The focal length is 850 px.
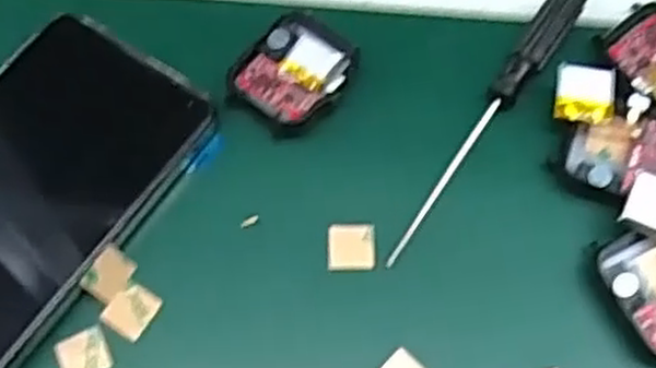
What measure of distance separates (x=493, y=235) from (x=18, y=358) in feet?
0.537

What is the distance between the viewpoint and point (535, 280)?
0.289 m

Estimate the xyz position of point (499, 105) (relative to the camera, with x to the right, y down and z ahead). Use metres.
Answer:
(0.063, -0.029, 0.313)

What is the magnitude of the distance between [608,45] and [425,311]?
0.125 meters

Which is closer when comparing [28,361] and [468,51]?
[28,361]

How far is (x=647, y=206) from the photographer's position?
11.20 inches

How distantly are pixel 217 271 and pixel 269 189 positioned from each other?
3.5 cm

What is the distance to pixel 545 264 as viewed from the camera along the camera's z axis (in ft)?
0.954

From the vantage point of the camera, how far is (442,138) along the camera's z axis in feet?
1.022

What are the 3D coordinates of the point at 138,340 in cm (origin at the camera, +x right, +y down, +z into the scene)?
(-6.4, 5.2, 28.4)

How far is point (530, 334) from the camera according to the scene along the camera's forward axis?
0.283 meters

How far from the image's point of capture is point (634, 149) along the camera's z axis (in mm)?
304

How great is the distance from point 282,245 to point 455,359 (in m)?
0.070

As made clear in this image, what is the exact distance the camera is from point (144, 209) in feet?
0.965

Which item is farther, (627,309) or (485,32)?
(485,32)

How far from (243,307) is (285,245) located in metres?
0.026

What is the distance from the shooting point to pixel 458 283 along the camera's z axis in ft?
0.952

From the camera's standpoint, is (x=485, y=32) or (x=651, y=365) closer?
(x=651, y=365)

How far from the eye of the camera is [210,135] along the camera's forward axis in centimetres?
30.5

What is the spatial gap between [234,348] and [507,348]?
90 millimetres

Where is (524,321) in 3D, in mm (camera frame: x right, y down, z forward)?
(65, 46, 284)
